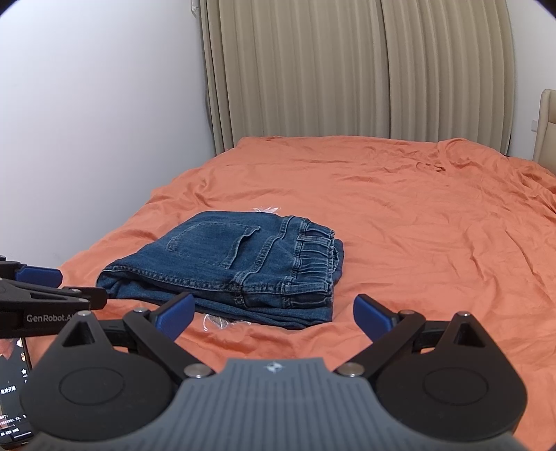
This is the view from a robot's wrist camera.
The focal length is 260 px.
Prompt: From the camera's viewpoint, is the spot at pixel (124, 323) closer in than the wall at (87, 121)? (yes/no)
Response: yes

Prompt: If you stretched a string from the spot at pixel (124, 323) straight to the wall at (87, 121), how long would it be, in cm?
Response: 126.4

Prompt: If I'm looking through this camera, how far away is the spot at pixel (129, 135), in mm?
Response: 1159

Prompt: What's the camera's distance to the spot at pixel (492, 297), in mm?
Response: 287

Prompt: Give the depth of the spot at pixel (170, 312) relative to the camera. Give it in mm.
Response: 99

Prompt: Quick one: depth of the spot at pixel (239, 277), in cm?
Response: 29.6

